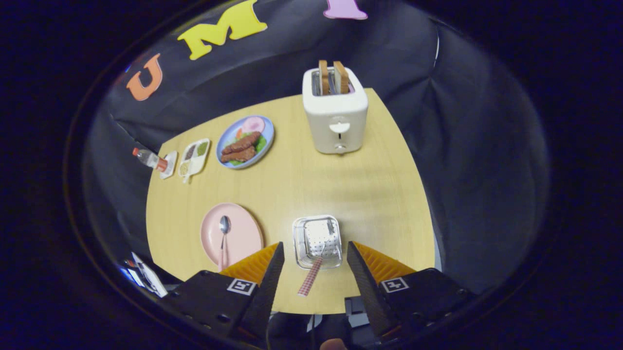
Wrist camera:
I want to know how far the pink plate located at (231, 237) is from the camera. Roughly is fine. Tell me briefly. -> Around 0.33 meters.
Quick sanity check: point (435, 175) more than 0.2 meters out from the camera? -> yes
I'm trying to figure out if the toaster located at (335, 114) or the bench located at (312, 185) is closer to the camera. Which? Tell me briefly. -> Going with the toaster.
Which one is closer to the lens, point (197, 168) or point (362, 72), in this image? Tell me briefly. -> That would be point (197, 168).
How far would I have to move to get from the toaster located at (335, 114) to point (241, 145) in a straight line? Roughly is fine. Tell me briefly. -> approx 0.29 meters
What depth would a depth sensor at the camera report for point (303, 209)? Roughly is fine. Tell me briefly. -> About 0.35 meters from the camera.
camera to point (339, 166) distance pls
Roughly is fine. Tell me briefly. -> Close to 0.38 meters.
